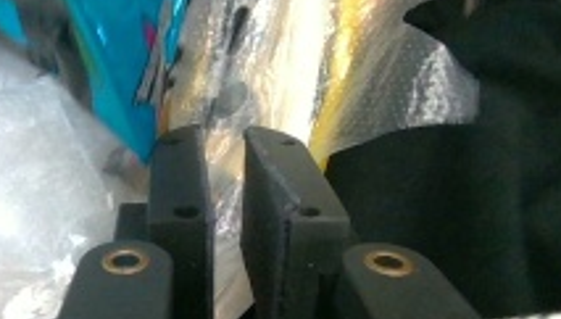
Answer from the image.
front-most of pixel (499, 51), pixel (159, 225): Pixel (159, 225).
front-most of pixel (143, 238), pixel (459, 241): Pixel (143, 238).
front-most of pixel (151, 309), pixel (441, 114): Pixel (151, 309).
camera-to-pixel (301, 296) distance: 8 cm.
